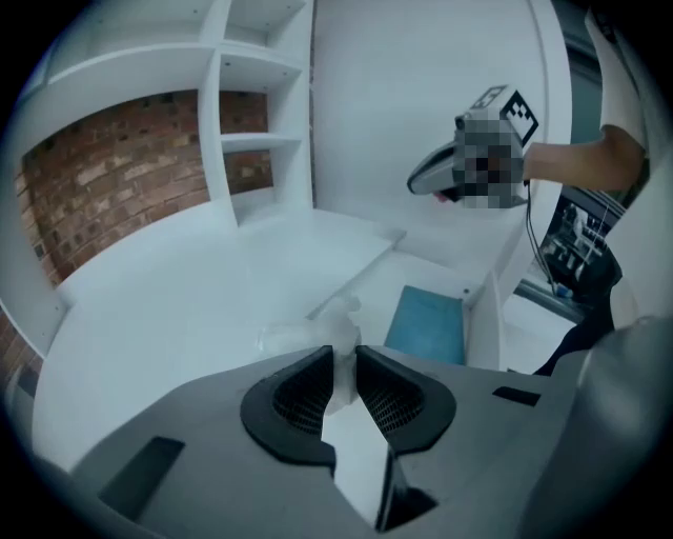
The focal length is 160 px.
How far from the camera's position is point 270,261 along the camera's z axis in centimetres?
28.8

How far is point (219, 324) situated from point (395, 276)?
0.408m

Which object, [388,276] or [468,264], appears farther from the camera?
[468,264]

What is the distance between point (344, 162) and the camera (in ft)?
2.413

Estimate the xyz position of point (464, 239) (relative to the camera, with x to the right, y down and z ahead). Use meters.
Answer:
(0.520, -0.118, 0.561)

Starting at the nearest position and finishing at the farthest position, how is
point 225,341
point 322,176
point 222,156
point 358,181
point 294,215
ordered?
1. point 225,341
2. point 222,156
3. point 294,215
4. point 358,181
5. point 322,176

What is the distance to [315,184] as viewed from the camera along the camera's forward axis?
92.0 cm

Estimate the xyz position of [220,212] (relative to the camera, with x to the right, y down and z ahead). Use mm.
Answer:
(-368, -173, 415)

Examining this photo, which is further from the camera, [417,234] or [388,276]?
[417,234]

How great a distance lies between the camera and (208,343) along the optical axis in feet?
0.493

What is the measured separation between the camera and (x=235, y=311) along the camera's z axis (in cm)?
19.3

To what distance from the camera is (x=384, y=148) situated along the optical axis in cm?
58.9

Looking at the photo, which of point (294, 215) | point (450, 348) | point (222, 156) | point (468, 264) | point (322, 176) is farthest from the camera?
point (322, 176)

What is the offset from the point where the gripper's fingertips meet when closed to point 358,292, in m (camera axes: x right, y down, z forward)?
(0.040, 0.008, 0.286)

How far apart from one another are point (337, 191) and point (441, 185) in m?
0.769

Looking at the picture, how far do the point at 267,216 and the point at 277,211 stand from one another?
63 mm

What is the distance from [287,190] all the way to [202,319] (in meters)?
0.577

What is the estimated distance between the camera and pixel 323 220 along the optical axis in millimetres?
471

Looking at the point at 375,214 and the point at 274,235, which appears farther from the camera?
the point at 375,214

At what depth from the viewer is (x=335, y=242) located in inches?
13.90

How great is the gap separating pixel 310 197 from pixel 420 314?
0.528 m

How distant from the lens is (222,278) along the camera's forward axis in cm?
24.6

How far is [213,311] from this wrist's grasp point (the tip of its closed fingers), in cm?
20.1

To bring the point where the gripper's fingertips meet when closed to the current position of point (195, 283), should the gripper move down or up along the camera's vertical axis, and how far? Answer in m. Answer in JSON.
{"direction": "up", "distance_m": 0.025}

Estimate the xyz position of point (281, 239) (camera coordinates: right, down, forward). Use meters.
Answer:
(-0.136, -0.067, 0.362)

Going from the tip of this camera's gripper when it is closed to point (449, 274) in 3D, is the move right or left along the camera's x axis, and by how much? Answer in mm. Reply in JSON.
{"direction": "right", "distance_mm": 256}

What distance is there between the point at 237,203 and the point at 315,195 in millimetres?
520
